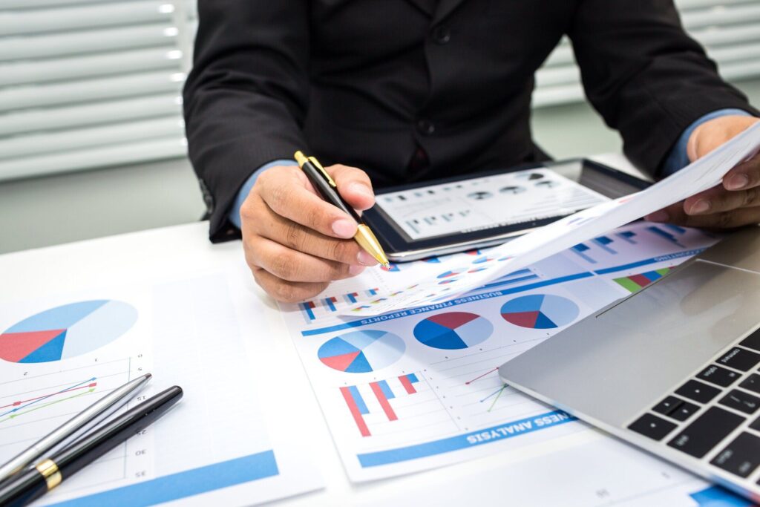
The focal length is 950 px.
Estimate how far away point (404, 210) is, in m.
0.75
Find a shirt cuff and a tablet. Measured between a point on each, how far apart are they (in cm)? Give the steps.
Shirt cuff: pixel (683, 141), depth: about 81.5 cm
Tablet: pixel (488, 207), depth: about 74.8 cm
Offset across the image: about 18.4 cm
Depth offset = 81.5 - 74.8 = 6.7 cm
Distance = sqrt(offset across the image^2 + depth offset^2) = sqrt(18.4^2 + 6.7^2) = 19.6 cm
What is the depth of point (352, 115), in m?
0.92
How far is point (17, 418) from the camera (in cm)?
53.6
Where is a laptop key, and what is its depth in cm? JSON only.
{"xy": [706, 432], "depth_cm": 48.5}
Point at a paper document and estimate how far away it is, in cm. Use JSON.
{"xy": [463, 350], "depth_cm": 57.9}
